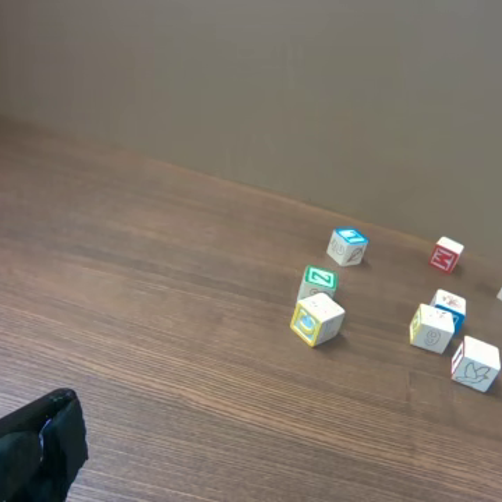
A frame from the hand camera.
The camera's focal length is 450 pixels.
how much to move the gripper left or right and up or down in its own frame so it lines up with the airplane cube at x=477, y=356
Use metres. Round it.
0.14 meters to the right / 0.17 meters down.
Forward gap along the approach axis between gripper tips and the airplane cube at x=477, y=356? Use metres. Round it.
0.23 meters.
